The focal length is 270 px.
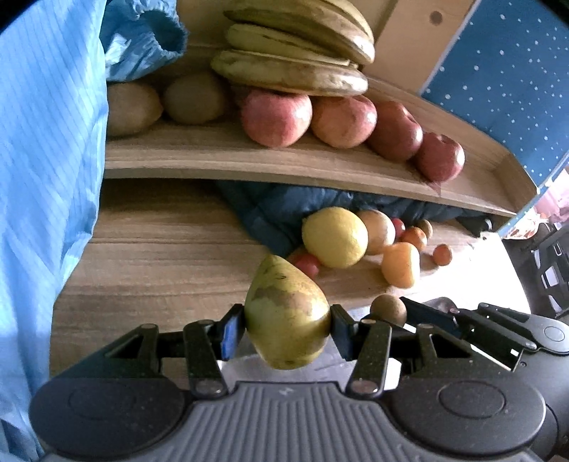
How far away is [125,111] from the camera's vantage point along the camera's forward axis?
0.533 ft

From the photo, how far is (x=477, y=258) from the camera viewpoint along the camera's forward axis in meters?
0.347

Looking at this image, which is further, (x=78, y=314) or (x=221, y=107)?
(x=221, y=107)

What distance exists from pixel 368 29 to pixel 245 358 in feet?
1.032

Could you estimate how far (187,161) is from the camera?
0.627 ft

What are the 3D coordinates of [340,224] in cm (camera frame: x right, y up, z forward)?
(4.7, 1.9, 22.6)

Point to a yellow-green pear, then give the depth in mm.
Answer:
[286, 313], 123 mm

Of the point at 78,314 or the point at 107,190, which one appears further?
the point at 107,190

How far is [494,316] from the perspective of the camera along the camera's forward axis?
129mm

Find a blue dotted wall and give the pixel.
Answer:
(516,71)

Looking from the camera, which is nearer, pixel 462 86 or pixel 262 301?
pixel 262 301

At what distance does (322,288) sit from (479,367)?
188 mm

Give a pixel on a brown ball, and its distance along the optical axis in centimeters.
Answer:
(388, 309), 15.9 centimeters

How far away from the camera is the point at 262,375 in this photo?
0.607 ft

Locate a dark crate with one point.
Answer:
(548, 270)

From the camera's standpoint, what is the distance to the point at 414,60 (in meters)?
0.227

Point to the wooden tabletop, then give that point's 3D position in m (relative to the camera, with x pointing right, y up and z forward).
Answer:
(160, 263), at (-0.109, -0.015, 0.209)

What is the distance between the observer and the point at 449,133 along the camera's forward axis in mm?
314

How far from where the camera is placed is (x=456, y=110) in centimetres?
28.9

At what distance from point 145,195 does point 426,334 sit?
0.263 m

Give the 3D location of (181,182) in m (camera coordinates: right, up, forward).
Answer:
(-0.111, 0.068, 0.258)

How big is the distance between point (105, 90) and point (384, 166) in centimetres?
27.4
